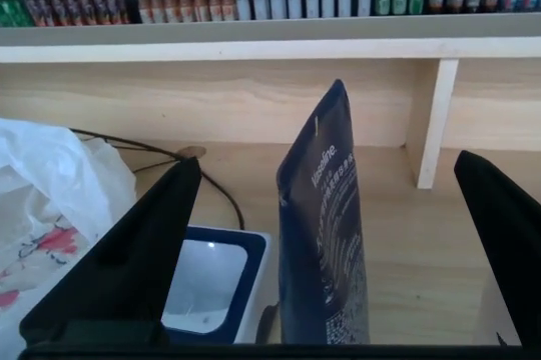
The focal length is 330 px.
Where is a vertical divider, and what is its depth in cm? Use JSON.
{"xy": [437, 70], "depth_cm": 33.2}
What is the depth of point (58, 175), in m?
0.357
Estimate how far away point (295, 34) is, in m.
0.358
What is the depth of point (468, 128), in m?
0.474
